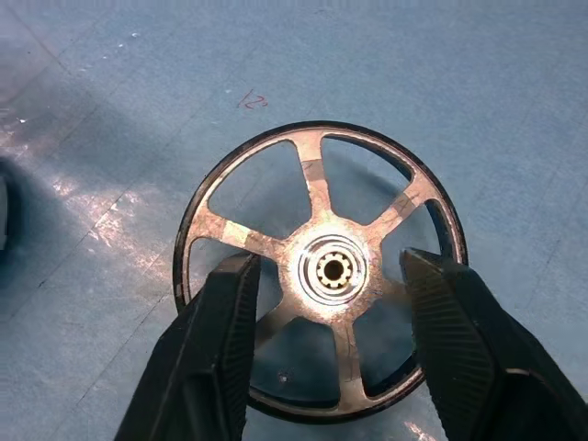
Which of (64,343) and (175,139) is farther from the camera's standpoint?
(175,139)

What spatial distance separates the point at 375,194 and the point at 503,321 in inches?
3.30

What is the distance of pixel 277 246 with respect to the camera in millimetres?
101

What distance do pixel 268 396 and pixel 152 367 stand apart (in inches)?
1.93

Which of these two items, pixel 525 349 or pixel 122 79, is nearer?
pixel 525 349

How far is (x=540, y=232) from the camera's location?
5.52 inches

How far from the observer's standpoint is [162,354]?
65mm

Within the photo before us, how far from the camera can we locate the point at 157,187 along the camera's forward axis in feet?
0.486

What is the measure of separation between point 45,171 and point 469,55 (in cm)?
19.7

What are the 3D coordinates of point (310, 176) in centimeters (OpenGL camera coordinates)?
(0.6, 1.3, -10.5)

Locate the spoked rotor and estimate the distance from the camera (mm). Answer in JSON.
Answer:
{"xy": [330, 270], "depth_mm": 100}

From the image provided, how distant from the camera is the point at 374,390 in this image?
104 mm

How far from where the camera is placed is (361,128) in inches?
4.18

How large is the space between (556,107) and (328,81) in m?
0.102

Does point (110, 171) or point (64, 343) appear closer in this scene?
point (64, 343)

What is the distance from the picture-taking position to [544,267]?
0.444ft

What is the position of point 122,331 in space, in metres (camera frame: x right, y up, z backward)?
(-0.060, -0.040, -0.129)

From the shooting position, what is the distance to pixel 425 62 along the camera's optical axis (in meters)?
0.170
